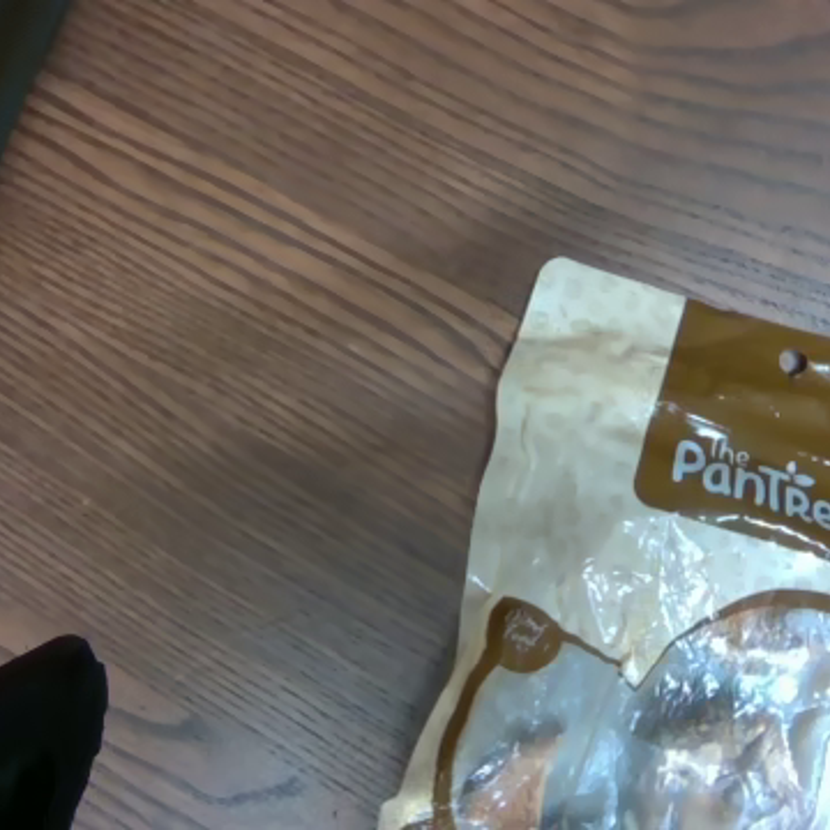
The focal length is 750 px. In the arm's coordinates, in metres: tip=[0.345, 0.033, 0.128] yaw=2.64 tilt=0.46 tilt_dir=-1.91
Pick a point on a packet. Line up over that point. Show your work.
Packet: at (768, 496)
Where the gripper would land: (516, 535)
Offset right in the picture ~ 0.067 m
Offset up in the picture ~ 0.013 m
Picture right, in the arm's axes = (cos(yaw), sin(yaw)) = (cos(2.64), sin(2.64)) = (-0.877, 0.481)
Picture up, in the arm's axes = (-sin(yaw), cos(yaw)) = (-0.481, -0.877)
Move = offset right * picture right + offset up * picture up = 0.067 * (-0.877, 0.481) + 0.013 * (-0.481, -0.877) = (-0.065, 0.021) m
New position = tip + move = (0.345, 0.033) + (-0.065, 0.021) = (0.280, 0.054) m
Distance to move = sqrt((-0.065)**2 + 0.021**2) = 0.068 m
Already lined up (within 0.02 m)? 0.068 >= 0.02, so no
